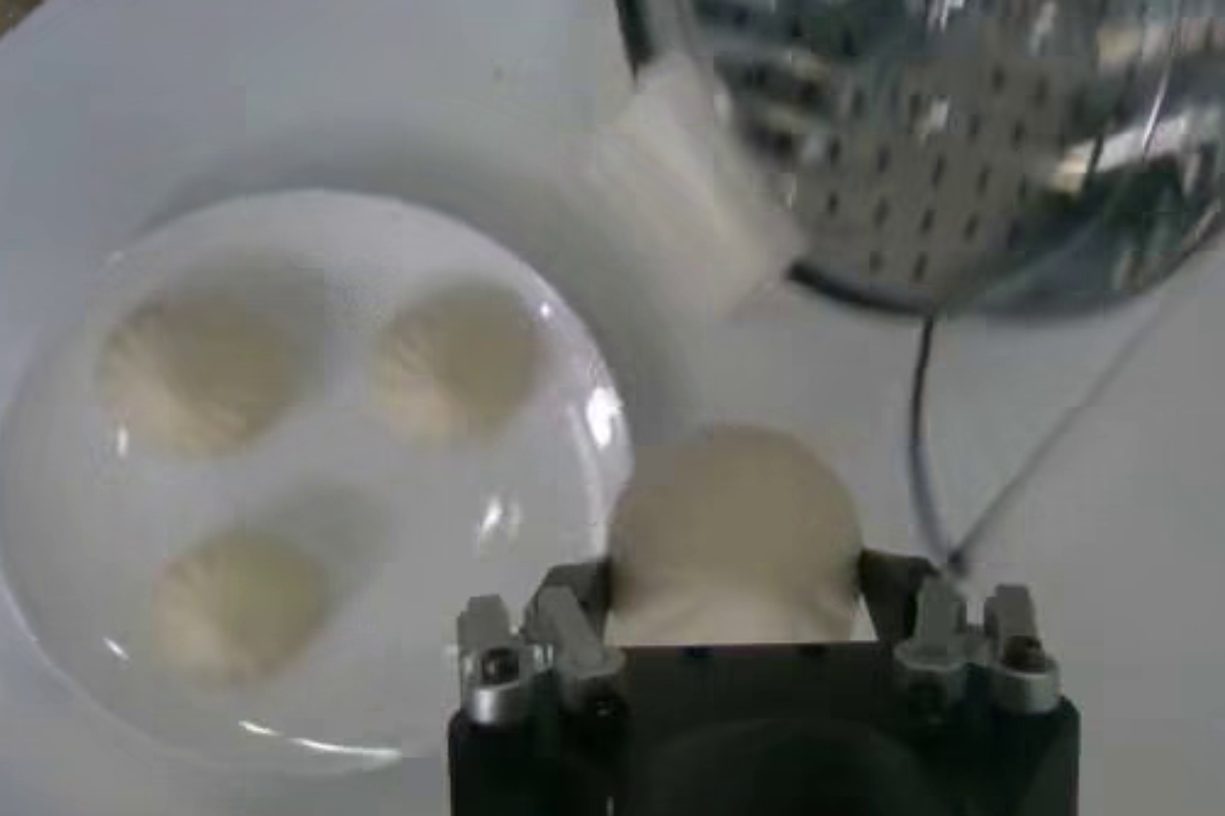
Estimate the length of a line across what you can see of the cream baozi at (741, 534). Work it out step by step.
True span: about 7.2 cm
Endpoints: (614, 534), (860, 534)
Apparent span = 860 - 614 = 246 px
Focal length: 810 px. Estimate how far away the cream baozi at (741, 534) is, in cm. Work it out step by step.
Distance from the camera = focal length * true span / apparent span = 810 * 7.2 / 246 = 23.7 cm
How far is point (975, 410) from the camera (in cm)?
55.2
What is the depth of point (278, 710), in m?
0.417
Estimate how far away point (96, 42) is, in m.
0.373
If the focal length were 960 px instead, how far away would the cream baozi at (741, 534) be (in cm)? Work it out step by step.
Distance from the camera = focal length * true span / apparent span = 960 * 7.2 / 246 = 28.1 cm
